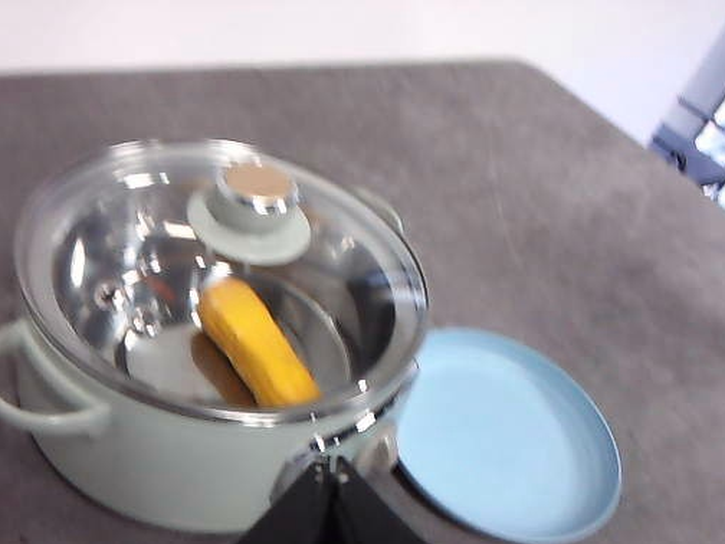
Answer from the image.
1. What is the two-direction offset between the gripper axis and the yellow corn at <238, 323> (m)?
left: 0.06 meters / down: 0.07 meters
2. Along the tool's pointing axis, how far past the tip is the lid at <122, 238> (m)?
0.31 meters
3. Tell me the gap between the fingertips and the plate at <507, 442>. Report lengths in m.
0.42 meters
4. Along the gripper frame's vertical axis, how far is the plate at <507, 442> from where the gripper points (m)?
down: 0.18 meters
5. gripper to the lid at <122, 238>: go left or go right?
left
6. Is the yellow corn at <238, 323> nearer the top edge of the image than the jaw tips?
yes
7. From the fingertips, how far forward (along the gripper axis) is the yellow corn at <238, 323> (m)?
0.30 meters
